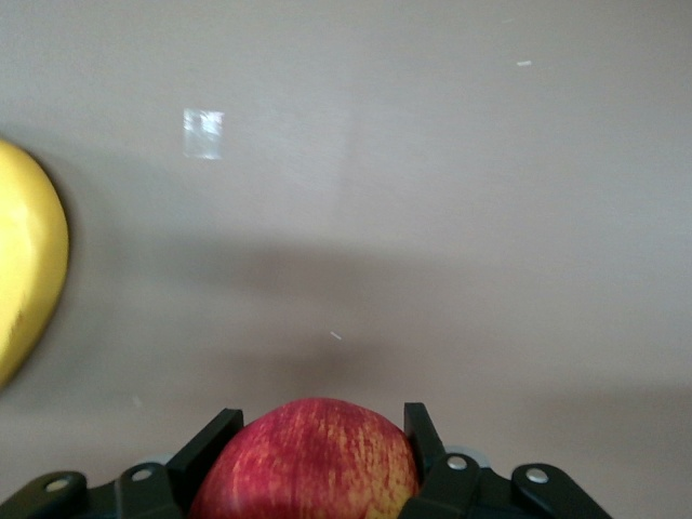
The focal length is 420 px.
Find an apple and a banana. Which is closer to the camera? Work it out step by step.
Apple: pixel (325, 458), depth: about 11.2 cm
Banana: pixel (35, 240), depth: about 24.3 cm
Depths: 11.2 < 24.3
Closer: apple
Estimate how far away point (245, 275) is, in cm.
28.5
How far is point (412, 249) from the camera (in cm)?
29.0
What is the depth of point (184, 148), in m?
0.268
